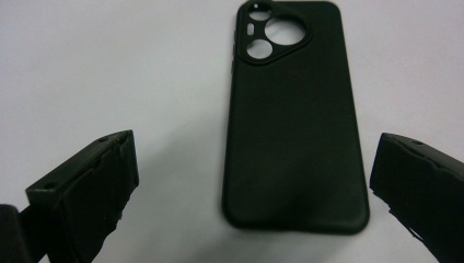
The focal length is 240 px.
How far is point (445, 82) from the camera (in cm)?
15.6
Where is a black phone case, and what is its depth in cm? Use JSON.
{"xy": [293, 189], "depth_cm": 12.9}
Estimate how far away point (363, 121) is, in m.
0.150
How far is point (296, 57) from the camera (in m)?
0.160
